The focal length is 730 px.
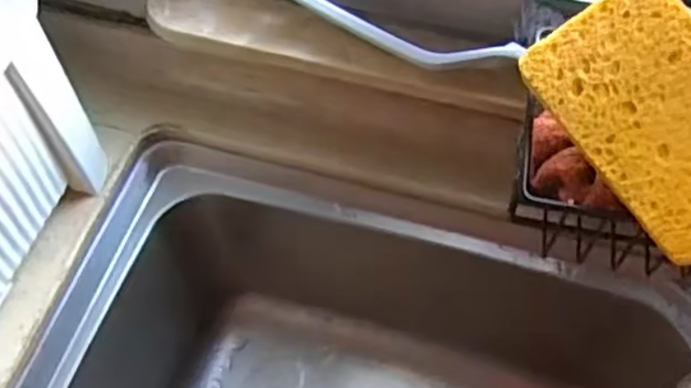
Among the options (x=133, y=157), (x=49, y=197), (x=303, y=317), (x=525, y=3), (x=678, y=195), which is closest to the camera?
(x=678, y=195)

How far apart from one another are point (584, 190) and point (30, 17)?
1.033ft

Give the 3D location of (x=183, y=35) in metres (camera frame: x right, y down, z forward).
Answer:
(-0.113, -0.111, 0.513)

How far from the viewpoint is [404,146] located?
1.793 feet

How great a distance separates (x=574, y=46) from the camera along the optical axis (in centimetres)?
30.4

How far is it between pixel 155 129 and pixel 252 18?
12.5cm

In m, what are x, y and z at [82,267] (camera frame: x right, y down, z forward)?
(-0.186, 0.052, 0.534)

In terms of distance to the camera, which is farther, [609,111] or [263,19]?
[263,19]

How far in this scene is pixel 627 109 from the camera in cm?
29.1

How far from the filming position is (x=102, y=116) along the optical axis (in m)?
0.58

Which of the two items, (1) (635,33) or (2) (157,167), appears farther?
(2) (157,167)

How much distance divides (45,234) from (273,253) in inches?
10.02

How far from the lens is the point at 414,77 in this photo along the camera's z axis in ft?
1.60

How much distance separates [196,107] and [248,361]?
0.27 meters

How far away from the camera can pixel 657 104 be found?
28.8cm

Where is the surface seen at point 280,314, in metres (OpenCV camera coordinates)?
(-0.063, 0.117, 0.724)

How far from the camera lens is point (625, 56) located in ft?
0.97

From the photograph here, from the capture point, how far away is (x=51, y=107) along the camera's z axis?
18.28 inches

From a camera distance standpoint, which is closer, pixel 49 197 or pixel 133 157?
pixel 49 197

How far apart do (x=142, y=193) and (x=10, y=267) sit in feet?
0.39

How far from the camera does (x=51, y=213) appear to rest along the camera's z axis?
512mm

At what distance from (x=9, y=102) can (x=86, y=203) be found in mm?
134

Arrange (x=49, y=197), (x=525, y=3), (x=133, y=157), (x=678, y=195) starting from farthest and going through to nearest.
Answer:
1. (x=133, y=157)
2. (x=49, y=197)
3. (x=525, y=3)
4. (x=678, y=195)
